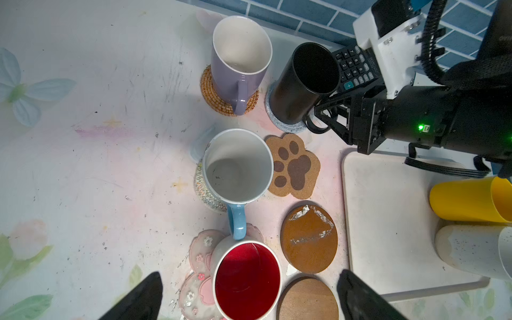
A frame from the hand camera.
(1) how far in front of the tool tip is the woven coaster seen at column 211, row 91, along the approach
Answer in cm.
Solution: Depth-wise, along the approach, the woven coaster seen at column 211, row 91 lies in front of the fingers by 28.9 centimetres.
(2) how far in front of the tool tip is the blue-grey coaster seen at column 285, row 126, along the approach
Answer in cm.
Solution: Depth-wise, along the approach, the blue-grey coaster seen at column 285, row 126 lies in front of the fingers by 29.0 centimetres.
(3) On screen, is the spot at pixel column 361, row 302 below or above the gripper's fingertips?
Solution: In the picture, the spot at pixel column 361, row 302 is below the gripper's fingertips.
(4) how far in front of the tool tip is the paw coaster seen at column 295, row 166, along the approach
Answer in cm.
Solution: Depth-wise, along the approach, the paw coaster seen at column 295, row 166 lies in front of the fingers by 24.9 centimetres.
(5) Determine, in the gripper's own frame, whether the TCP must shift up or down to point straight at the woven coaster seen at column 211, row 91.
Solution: In the tool frame, the vertical direction toward the woven coaster seen at column 211, row 91 is up.
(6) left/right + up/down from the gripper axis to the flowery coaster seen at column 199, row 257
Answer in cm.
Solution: To center the flowery coaster seen at column 199, row 257 on the tool axis, the gripper moves 7.4 centimetres left and 14.2 centimetres down.
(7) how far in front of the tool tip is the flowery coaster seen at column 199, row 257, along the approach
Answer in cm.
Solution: Depth-wise, along the approach, the flowery coaster seen at column 199, row 257 lies in front of the fingers by 13.2 centimetres.
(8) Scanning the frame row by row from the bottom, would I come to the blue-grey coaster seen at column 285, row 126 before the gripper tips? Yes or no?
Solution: No.
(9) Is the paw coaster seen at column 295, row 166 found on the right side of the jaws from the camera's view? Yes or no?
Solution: yes
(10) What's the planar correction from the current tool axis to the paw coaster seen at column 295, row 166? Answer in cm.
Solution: Aligning the claw with the paw coaster seen at column 295, row 166 in gripper coordinates takes 9.0 centimetres right and 5.4 centimetres down.
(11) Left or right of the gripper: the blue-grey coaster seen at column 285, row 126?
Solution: With the gripper as reference, the blue-grey coaster seen at column 285, row 126 sits to the right.
